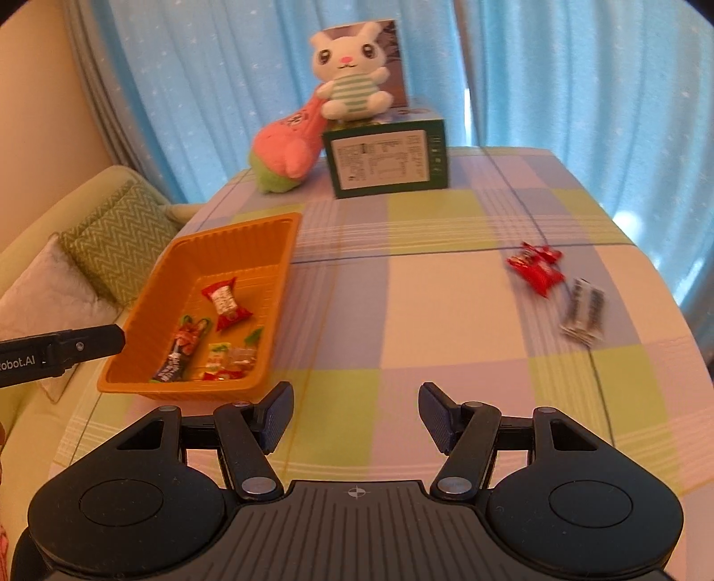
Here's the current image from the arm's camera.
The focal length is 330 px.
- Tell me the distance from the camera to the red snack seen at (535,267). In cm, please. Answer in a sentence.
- From the lens, the red snack seen at (535,267) is about 33.9 cm away.
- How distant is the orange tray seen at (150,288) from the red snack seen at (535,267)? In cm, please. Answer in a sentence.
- The estimated distance from the orange tray seen at (150,288) to the red snack seen at (535,267) is 48.2 cm.
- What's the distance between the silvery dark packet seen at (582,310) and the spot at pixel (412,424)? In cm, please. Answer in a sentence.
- The real-world distance between the silvery dark packet seen at (582,310) and the spot at pixel (412,424) is approximately 21.5 cm.
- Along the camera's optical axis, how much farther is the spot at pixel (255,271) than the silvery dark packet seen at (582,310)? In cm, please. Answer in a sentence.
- In this image, the spot at pixel (255,271) is behind the silvery dark packet seen at (582,310) by roughly 17.5 cm.
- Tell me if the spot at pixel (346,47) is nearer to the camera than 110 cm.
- yes
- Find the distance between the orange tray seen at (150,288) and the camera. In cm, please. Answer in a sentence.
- From where the picture was taken, the orange tray seen at (150,288) is about 38.7 cm away.
